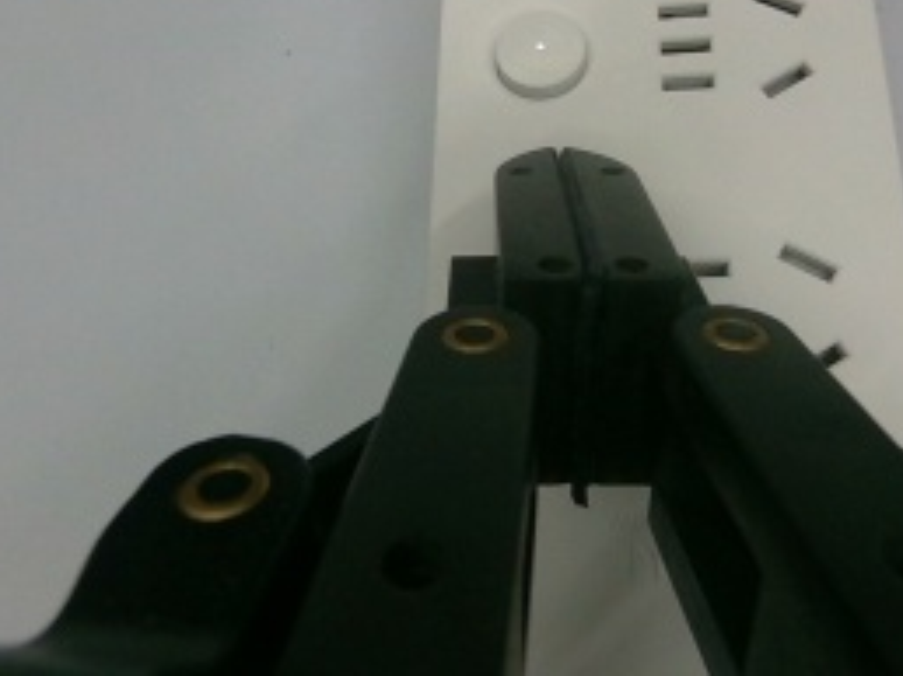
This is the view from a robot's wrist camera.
Query: I need the width of the round white button at x=540, y=50. Reply in plain English.
Result: Around 1.5 cm, I'd say.
